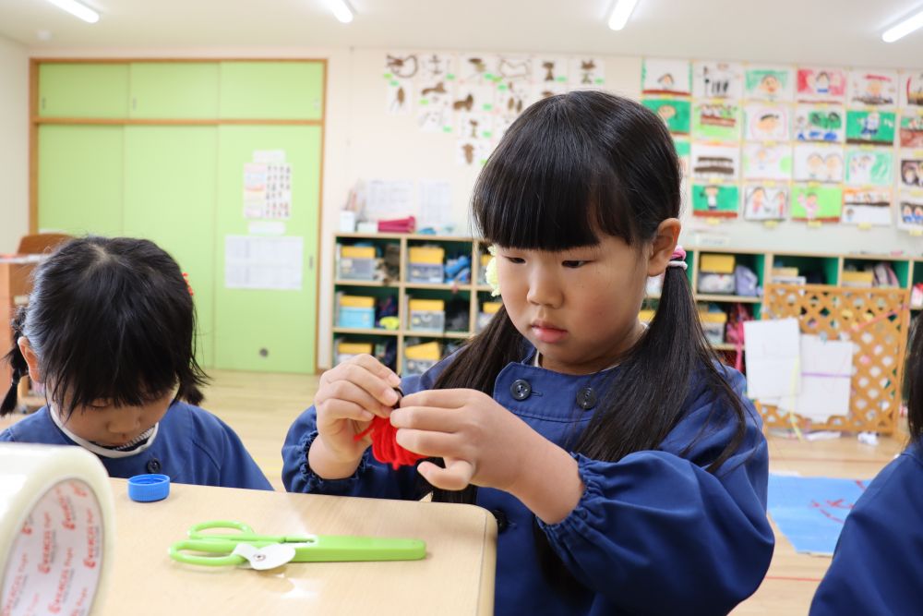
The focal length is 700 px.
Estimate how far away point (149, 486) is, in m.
0.608
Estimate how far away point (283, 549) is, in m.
0.503
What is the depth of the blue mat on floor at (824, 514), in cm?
255.3
